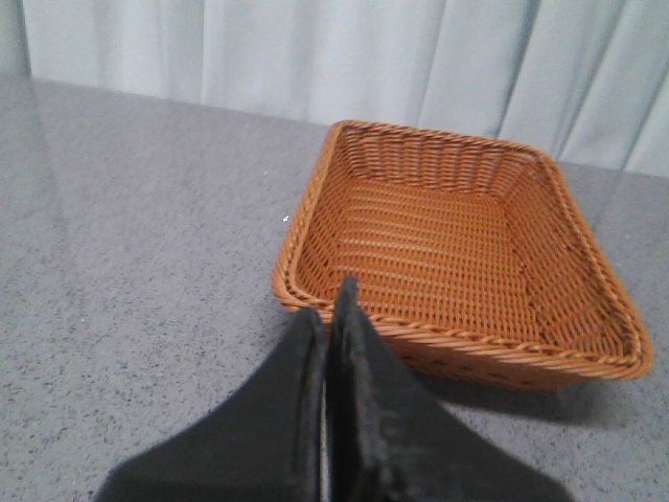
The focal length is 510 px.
Operator: is the point at (277, 145) nearer to camera compared to the brown wicker basket seen at (460, 252)
Robot: no
Operator: distance camera the point at (639, 439)
Use a full sentence.
Robot: The camera is separated from the point at (639, 439) by 33.8 cm.
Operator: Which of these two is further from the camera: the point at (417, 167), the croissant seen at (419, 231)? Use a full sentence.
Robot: The camera can't see the croissant from here.
Operator: please estimate depth for the point at (605, 140)
Use a full sentence.
Robot: The range from the camera to the point at (605, 140) is 73.0 cm.
